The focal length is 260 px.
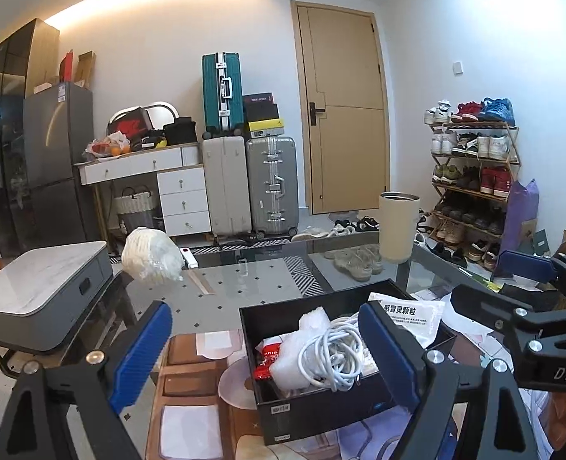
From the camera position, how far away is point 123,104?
5.738ft

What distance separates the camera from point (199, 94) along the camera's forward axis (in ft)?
6.216

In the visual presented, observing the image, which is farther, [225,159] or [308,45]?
[308,45]

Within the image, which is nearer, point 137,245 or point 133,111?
point 137,245

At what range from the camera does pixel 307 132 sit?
219.8 centimetres

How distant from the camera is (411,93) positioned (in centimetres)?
195.1

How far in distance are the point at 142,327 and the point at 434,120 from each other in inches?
76.12

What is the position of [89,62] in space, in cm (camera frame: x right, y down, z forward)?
(-174.7, -157.2, 147.0)

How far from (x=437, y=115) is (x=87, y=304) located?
2.162m

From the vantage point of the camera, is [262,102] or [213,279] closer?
[213,279]

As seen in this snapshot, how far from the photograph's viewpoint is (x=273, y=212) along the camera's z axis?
71.84 inches

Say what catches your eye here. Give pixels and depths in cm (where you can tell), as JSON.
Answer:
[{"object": "cream cylinder cup", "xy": [398, 227], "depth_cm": 44.1}, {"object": "shoe rack", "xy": [472, 171], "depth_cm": 131.5}, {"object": "red packet", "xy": [267, 358]}, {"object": "marble-topped side table", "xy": [41, 284]}, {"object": "black box", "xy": [334, 408], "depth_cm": 15.6}, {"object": "coiled white cable", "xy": [334, 350]}]

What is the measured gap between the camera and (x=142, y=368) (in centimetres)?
6.9

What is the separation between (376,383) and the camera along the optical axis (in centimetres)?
15.7

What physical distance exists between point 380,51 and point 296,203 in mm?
1904

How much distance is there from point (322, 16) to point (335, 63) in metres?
0.553

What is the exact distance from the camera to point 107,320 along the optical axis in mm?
322

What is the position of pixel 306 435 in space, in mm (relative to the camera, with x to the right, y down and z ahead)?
(23, 171, 163)
